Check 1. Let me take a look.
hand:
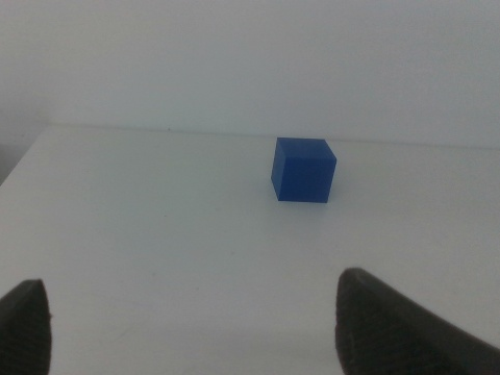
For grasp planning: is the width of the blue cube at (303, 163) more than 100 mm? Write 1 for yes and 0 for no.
0
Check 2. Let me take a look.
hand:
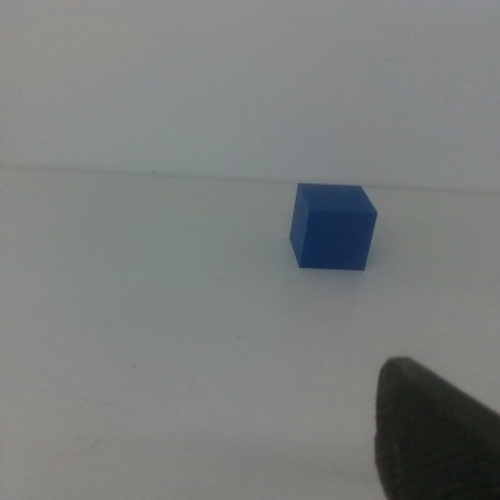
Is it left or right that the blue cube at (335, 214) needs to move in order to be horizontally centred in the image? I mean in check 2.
left
